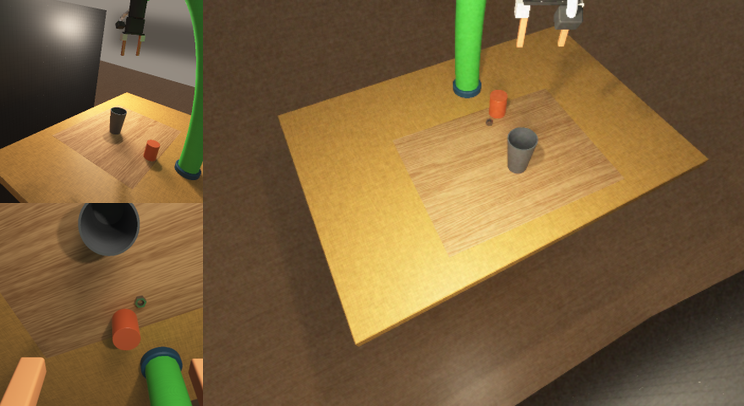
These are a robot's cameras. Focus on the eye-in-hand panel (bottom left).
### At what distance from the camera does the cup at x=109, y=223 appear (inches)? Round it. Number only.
17

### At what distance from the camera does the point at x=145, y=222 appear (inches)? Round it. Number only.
17

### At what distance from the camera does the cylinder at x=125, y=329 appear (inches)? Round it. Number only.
18

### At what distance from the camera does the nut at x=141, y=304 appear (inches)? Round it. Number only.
20

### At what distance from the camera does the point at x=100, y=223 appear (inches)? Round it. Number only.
17

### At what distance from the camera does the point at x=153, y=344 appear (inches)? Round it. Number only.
22

